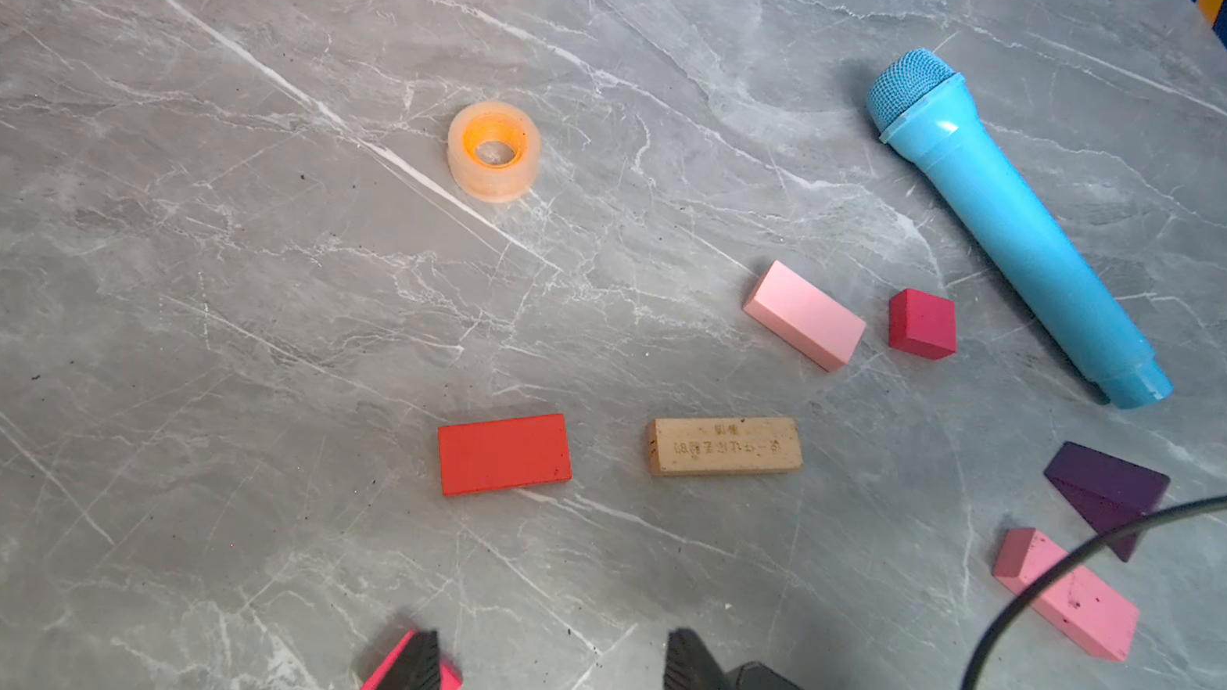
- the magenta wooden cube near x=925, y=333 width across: 35 millimeters
